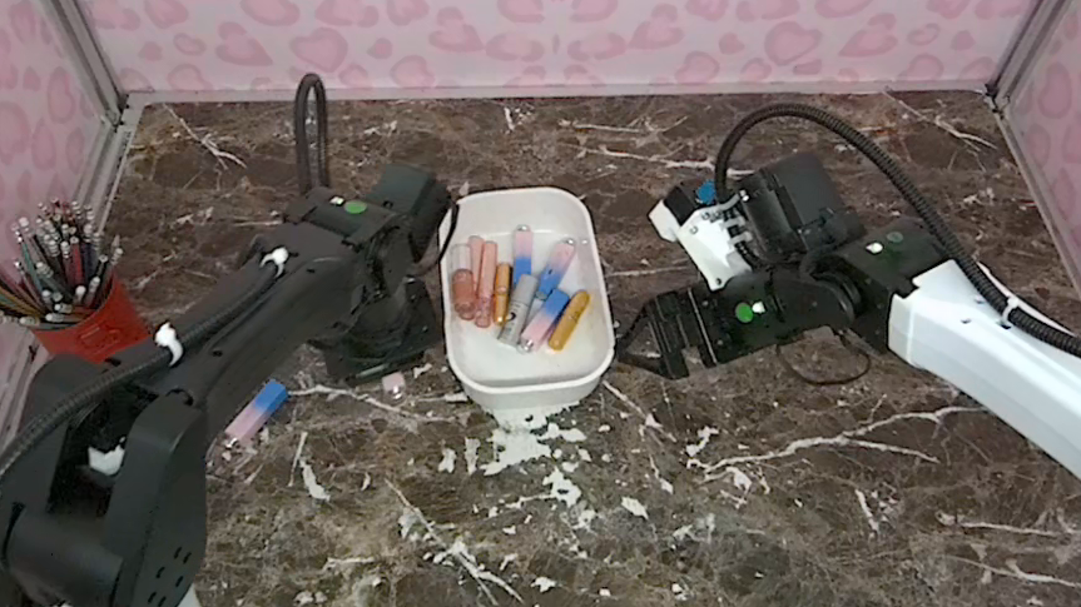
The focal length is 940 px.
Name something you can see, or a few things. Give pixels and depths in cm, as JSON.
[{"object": "bundle of coloured pencils", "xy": [62, 264], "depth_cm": 88.6}]
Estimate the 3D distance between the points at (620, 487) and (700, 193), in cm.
31.5
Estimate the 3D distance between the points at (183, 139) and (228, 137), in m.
0.056
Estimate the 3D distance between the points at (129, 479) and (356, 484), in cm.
47.3
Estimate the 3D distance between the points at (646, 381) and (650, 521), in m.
0.146
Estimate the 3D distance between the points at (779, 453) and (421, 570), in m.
0.364
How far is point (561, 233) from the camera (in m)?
1.072
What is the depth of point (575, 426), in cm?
94.5
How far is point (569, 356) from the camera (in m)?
0.989
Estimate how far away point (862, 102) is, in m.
1.230
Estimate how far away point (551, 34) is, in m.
1.214
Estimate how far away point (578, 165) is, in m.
1.164
